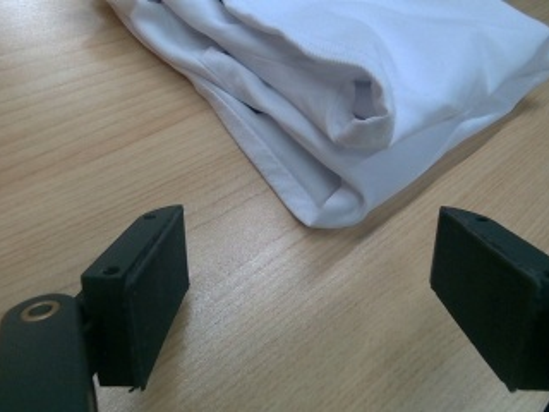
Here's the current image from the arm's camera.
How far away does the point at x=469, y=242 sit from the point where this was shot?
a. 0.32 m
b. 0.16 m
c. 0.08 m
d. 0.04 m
c.
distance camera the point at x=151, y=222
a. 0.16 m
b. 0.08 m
b.
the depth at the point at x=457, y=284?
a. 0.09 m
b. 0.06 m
a.
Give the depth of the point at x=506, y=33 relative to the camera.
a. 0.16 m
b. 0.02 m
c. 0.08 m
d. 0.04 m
a.
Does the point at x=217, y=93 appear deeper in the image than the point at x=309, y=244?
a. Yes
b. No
a.
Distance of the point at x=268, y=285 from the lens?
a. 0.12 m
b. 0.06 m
a.
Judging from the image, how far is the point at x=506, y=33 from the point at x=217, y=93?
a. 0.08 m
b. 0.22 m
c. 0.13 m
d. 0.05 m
c.
